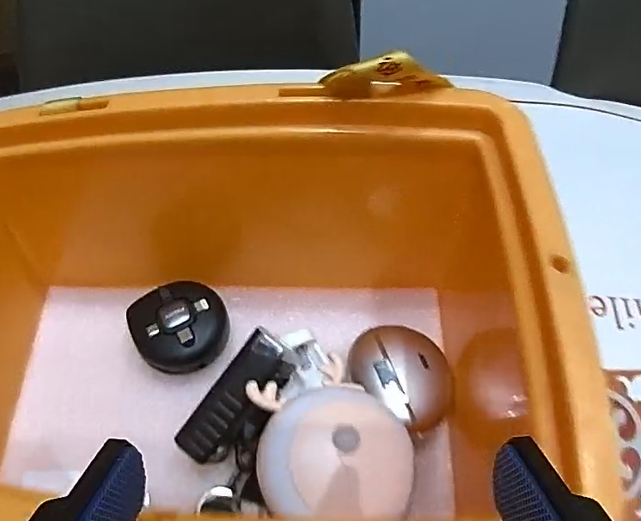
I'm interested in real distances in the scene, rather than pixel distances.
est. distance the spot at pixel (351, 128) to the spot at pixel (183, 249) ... 5 inches.
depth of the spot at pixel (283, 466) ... 8 inches.
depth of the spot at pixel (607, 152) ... 16 inches.
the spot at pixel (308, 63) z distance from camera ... 21 inches.
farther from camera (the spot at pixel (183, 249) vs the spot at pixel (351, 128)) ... The spot at pixel (183, 249).
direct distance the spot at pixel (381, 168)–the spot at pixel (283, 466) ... 5 inches.
